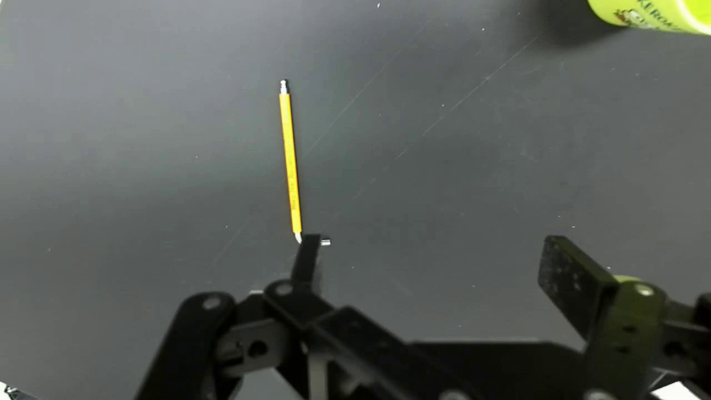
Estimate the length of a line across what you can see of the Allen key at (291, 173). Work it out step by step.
Real size ≈ 15.5 cm
Opposite edges: (283, 79), (298, 242)
Size in the image = √((298 - 283)² + (242 - 79)²) = 164 px
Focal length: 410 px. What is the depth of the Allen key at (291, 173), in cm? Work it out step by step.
Depth = focal length × real size / size in the image = 410 × 15.5 / 164 = 38.8 cm
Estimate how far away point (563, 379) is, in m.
0.084
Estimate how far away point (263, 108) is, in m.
0.345
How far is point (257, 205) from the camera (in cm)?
38.5
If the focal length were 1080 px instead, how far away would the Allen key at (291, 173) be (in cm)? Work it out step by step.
Depth = focal length × real size / size in the image = 1080 × 15.5 / 164 = 102.1 cm
